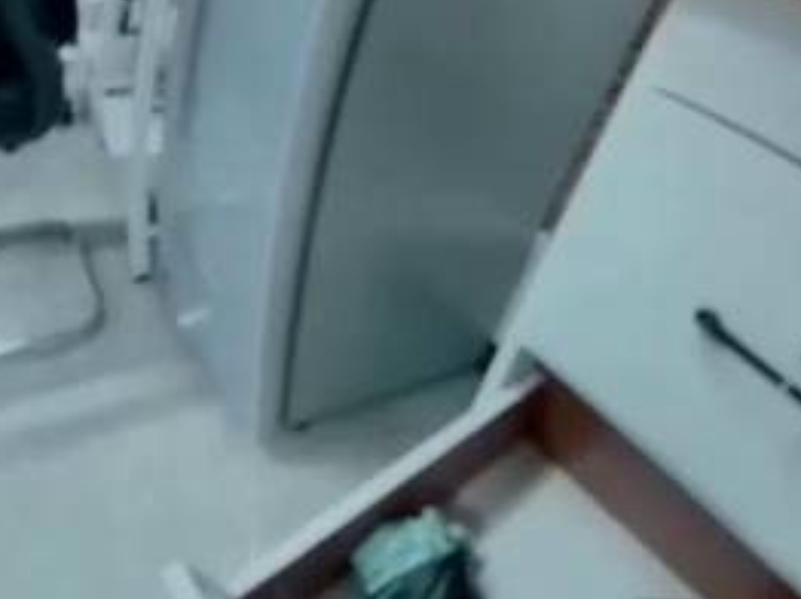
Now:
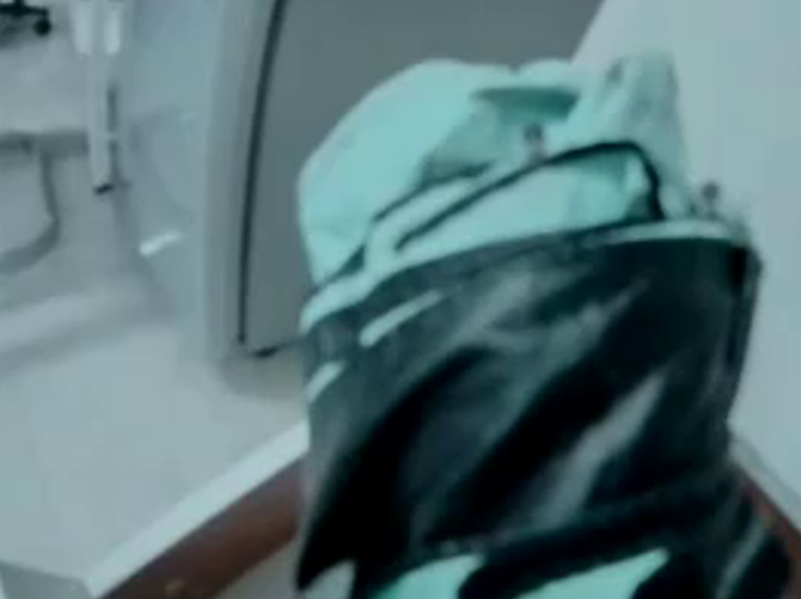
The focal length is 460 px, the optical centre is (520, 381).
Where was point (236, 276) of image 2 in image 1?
[283, 364]
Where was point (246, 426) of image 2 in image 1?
[295, 489]
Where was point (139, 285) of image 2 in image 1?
[187, 368]
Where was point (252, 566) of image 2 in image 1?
[324, 590]
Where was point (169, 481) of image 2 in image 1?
[222, 540]
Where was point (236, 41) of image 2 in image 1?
[293, 182]
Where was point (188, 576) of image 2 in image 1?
[289, 594]
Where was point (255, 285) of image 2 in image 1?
[298, 373]
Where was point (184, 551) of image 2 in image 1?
[296, 571]
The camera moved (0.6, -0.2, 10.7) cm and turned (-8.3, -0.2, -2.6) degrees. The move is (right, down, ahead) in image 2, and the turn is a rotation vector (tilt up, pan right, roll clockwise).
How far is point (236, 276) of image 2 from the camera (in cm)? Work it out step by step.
Same point in image 1: (283, 364)
Lens distortion: too large to triangulate
Depth by eye ≈ 47.0 cm
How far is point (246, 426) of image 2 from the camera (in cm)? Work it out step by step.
Same point in image 1: (295, 489)
Lens distortion: too large to triangulate
Depth by eye ≈ 54.0 cm
